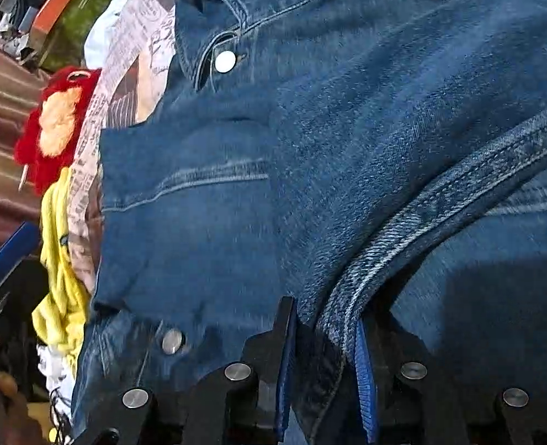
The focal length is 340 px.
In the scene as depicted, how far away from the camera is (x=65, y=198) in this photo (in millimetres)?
469

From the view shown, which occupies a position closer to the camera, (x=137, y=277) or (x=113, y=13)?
(x=137, y=277)

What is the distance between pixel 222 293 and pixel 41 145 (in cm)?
64.7

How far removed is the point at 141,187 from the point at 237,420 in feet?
0.913

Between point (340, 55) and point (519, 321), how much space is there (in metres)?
0.167

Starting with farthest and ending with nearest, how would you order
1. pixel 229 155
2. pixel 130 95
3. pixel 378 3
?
pixel 130 95 > pixel 229 155 > pixel 378 3

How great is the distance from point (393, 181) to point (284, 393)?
6.9 centimetres

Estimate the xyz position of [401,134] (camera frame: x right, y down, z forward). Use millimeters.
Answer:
(39, -28, 98)

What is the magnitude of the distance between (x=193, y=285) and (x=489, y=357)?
174mm

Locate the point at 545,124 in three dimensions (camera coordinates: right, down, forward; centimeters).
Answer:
(8.8, -3.3, 8.2)

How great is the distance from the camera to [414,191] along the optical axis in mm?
100

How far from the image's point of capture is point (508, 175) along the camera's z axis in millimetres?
90

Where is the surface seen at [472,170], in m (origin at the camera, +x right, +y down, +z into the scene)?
(0.062, -0.016, 0.092)

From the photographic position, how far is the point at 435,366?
0.075m

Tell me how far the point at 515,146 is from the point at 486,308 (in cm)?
5.6

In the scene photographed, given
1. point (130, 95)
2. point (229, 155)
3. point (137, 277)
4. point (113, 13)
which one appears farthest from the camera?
point (113, 13)

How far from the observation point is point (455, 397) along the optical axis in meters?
0.063

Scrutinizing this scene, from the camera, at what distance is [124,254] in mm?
300

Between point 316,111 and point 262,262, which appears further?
point 262,262

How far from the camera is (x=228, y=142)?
0.226m

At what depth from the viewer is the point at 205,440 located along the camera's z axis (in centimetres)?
5.7

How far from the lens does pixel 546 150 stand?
84 mm

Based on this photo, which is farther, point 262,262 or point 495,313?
point 262,262
